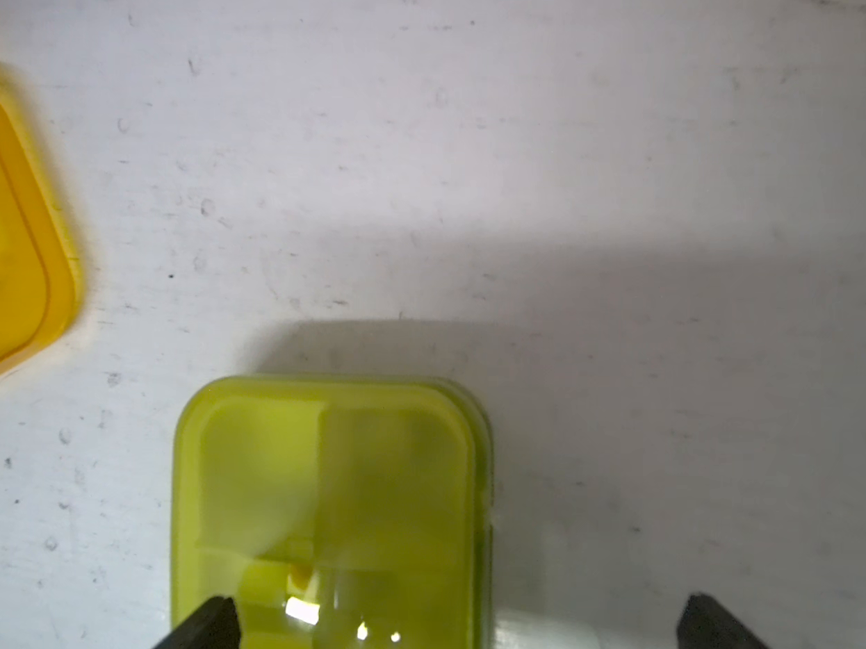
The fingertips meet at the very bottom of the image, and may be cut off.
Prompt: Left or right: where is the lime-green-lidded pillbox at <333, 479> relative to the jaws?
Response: Left, no doubt.

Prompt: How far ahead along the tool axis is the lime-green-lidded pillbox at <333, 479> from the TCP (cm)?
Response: The lime-green-lidded pillbox at <333, 479>: 1.7 cm.

